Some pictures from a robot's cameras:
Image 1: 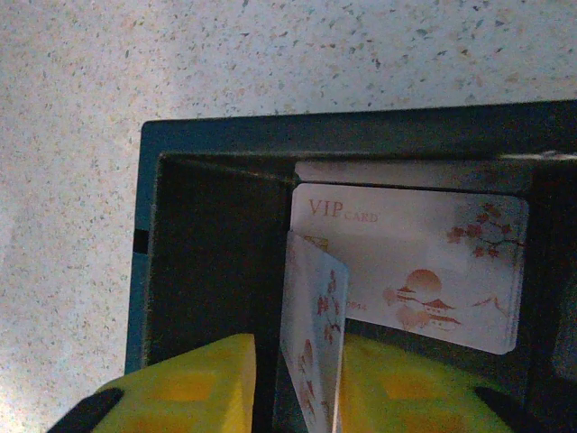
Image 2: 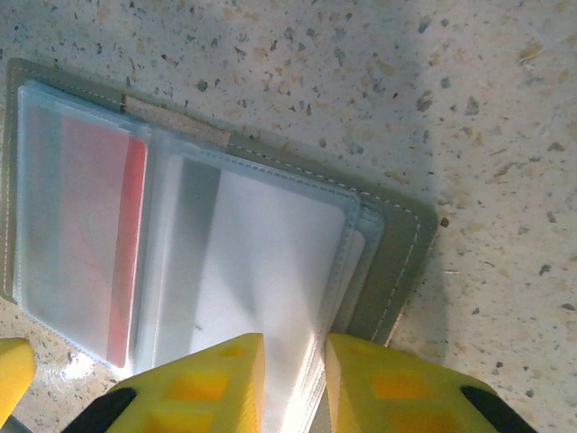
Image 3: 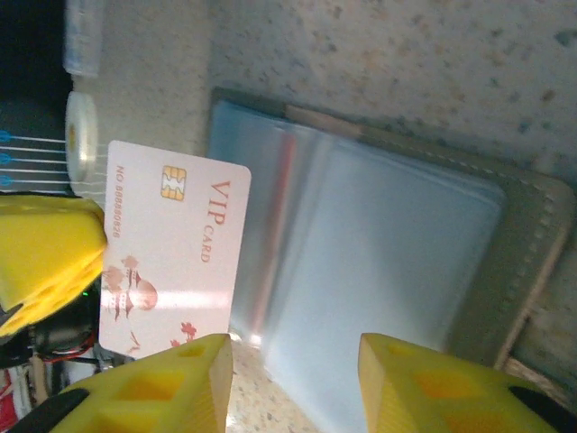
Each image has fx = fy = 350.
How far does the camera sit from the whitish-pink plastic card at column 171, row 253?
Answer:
12.9 cm from the camera.
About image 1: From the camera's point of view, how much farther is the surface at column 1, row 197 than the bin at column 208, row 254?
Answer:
19.8 cm behind.
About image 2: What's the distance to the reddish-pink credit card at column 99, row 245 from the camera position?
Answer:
It's roughly 12.0 cm from the lens.
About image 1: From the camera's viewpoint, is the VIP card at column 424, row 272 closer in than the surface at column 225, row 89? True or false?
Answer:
True
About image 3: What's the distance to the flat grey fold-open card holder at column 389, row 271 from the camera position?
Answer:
9.9 cm from the camera.
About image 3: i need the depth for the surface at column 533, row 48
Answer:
Maybe 7.7 cm.
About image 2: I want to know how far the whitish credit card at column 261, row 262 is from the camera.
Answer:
Depth: 9.6 cm.
